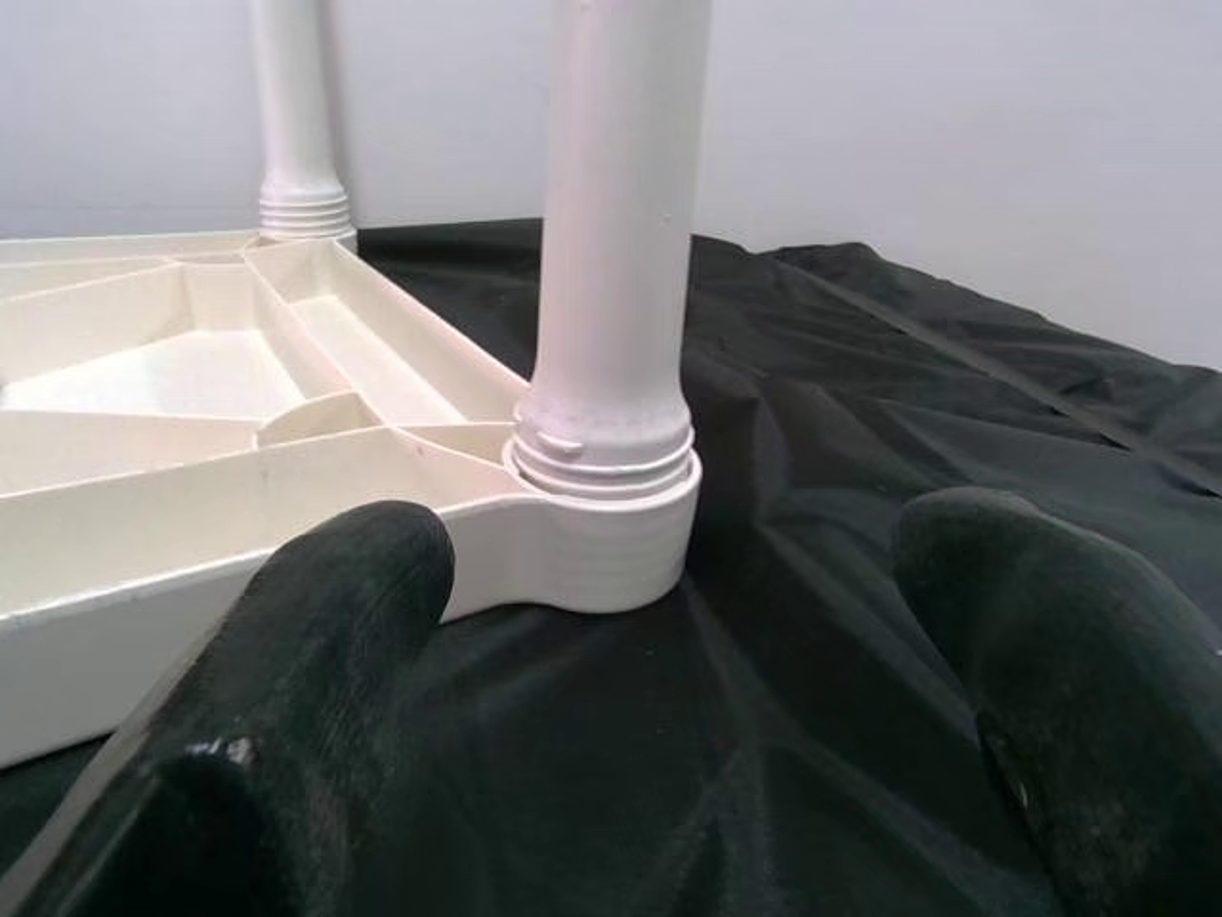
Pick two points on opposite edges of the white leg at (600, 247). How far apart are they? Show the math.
True span ≈ 3.3 cm
Edge pixels: (545, 246), (688, 251)
Apparent span = √((688 - 545)² + (251 - 246)²) = 143 px
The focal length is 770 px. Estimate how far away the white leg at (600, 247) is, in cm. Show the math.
Distance from the camera = focal length · true span / apparent span = 770 · 3.3 / 143 = 17.8 cm
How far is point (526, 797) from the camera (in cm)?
14.3
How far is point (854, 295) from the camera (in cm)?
47.7
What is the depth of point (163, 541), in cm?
17.7
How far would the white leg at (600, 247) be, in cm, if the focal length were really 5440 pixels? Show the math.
Distance from the camera = focal length · true span / apparent span = 5440 · 3.3 / 143 = 125.5 cm
